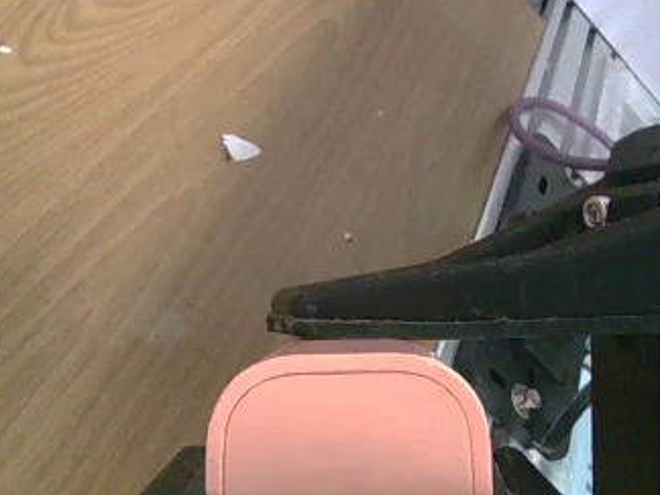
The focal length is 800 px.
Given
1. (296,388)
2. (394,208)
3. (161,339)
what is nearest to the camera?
(296,388)

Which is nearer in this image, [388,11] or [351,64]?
[351,64]

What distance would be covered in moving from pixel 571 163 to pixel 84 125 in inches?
12.10

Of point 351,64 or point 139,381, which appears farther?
point 351,64

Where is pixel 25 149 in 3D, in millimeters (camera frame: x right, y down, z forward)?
(-99, -32, 259)

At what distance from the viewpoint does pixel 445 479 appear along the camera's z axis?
8.1 centimetres

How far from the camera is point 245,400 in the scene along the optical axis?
8.2 cm

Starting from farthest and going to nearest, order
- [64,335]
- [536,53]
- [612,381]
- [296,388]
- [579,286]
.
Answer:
[536,53] → [64,335] → [612,381] → [579,286] → [296,388]

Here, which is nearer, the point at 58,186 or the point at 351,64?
the point at 58,186

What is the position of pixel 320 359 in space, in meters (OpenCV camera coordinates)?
(-0.001, 0.011, 0.082)

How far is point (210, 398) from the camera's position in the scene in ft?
0.877

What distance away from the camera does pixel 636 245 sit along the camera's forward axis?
0.103 metres

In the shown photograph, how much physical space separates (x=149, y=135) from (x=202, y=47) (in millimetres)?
58

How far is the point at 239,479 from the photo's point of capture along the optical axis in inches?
3.21

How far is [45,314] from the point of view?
24.1 centimetres

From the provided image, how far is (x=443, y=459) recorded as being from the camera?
0.081 metres

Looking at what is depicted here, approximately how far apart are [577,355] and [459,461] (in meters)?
0.331

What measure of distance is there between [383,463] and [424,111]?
0.362m

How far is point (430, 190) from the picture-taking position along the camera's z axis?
40.1 cm

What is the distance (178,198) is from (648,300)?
0.703ft

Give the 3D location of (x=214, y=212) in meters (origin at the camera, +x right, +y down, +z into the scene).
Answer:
(-0.043, -0.013, 0.301)

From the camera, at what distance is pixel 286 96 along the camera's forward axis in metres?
0.356

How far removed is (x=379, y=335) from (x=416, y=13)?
0.396 m
